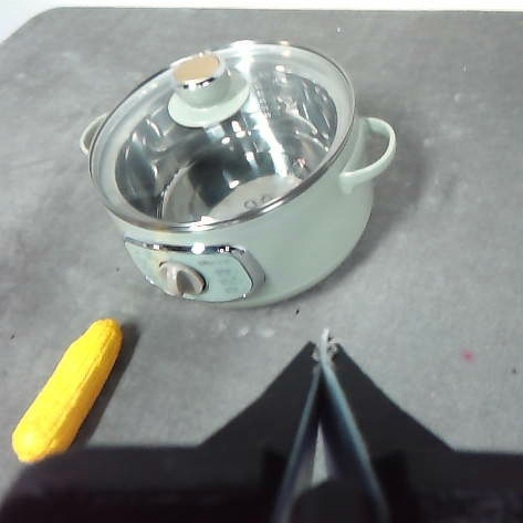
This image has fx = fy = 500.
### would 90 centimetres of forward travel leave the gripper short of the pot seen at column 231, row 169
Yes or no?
No.

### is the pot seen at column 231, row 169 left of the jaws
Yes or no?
Yes.

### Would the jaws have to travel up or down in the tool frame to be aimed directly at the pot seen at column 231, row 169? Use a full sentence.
In the end effector's frame, pointing straight at the pot seen at column 231, row 169 requires the gripper to move down.

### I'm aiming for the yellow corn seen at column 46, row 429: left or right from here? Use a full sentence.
To line up with the yellow corn seen at column 46, row 429, the gripper must shift left.

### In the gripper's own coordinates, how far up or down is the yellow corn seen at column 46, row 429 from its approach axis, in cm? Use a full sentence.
The up/down offset of the yellow corn seen at column 46, row 429 from the tool axis, in the gripper frame, is 20.7 centimetres down.

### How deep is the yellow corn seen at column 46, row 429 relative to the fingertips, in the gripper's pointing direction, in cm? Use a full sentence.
The along-axis distance from the fingertips to the yellow corn seen at column 46, row 429 works out to 21.4 centimetres.

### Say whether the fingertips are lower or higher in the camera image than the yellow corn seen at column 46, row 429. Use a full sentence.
In the camera image, the fingertips appear higher than the yellow corn seen at column 46, row 429.

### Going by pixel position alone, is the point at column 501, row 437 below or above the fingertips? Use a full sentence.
In the photo, the point at column 501, row 437 is below the fingertips.

